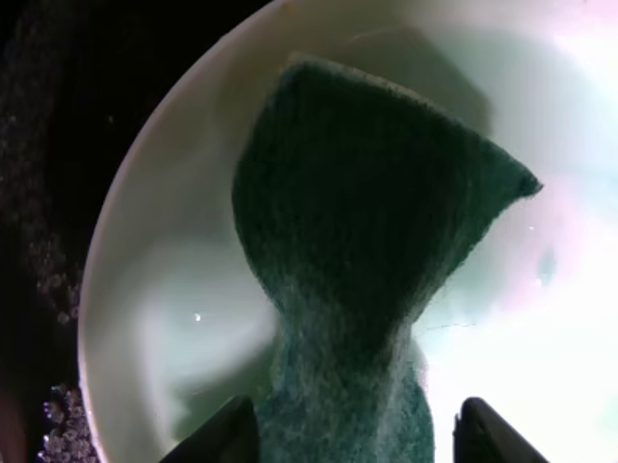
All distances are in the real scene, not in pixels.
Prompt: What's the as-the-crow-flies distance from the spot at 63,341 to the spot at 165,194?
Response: It's about 4.8cm.

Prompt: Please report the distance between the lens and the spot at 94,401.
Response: Its depth is about 12.7cm.

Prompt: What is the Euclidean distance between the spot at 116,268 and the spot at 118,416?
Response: roughly 3.9cm

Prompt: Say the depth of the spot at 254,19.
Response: It's roughly 11.5cm from the lens.

